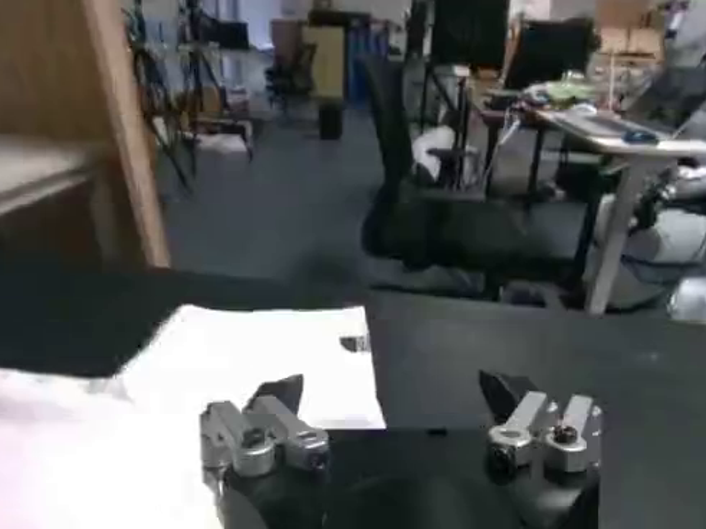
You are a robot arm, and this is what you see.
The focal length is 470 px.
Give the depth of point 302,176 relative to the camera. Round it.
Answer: Roughly 396 cm from the viewpoint.
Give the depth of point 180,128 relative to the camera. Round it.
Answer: Roughly 430 cm from the viewpoint.
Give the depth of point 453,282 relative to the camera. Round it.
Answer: Roughly 237 cm from the viewpoint.
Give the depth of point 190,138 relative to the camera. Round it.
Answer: Roughly 430 cm from the viewpoint.
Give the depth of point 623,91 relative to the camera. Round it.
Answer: Roughly 188 cm from the viewpoint.
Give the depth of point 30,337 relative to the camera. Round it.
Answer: Roughly 43 cm from the viewpoint.
